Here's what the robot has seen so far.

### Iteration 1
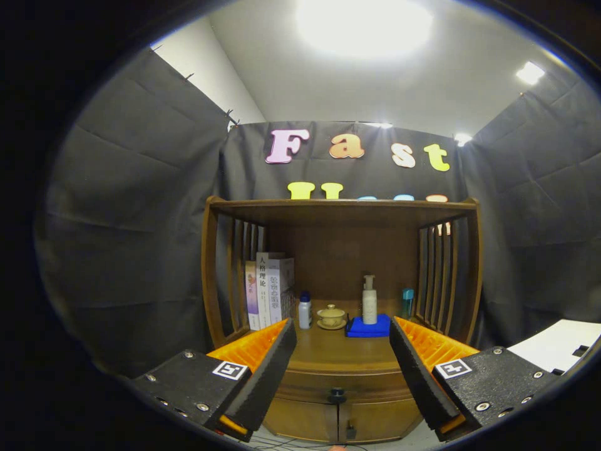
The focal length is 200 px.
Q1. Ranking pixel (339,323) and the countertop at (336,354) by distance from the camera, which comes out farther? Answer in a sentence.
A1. Pixel (339,323) is the more distant one.


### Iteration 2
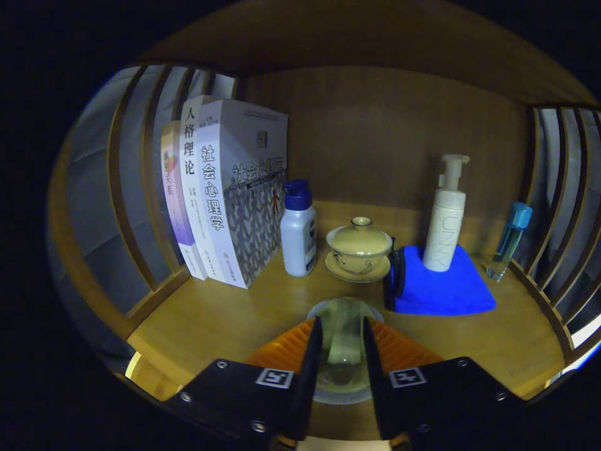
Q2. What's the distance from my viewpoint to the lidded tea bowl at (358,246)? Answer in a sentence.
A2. The depth is 22.6 centimeters.

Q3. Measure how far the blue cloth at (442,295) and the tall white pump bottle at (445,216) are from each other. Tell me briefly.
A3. Just about 11.1 centimeters.

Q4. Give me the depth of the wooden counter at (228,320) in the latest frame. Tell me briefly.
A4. Close to 19.7 centimeters.


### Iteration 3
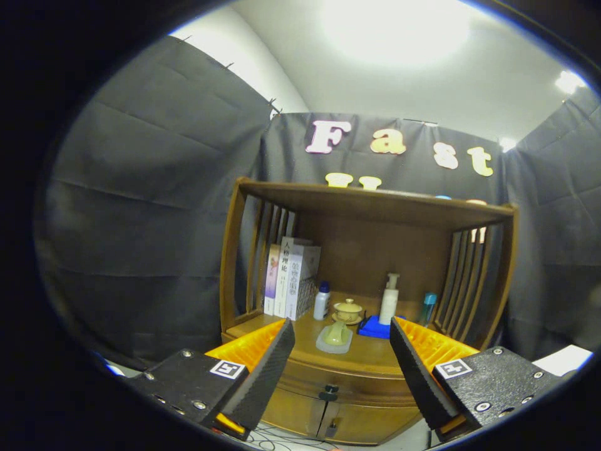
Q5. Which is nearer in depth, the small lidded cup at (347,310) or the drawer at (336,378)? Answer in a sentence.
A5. The drawer is the nearer one.

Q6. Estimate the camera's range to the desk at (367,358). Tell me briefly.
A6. Approximately 32.9 centimeters.

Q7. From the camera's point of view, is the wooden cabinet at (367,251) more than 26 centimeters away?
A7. Yes

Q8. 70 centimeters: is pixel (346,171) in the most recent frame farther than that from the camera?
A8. Yes

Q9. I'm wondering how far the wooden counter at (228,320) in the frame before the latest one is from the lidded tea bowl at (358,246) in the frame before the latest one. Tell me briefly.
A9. approx 17.9 centimeters

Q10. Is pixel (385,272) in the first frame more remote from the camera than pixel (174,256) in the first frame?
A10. No

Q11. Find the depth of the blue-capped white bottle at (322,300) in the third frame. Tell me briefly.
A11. Roughly 53.1 centimeters from the viewpoint.

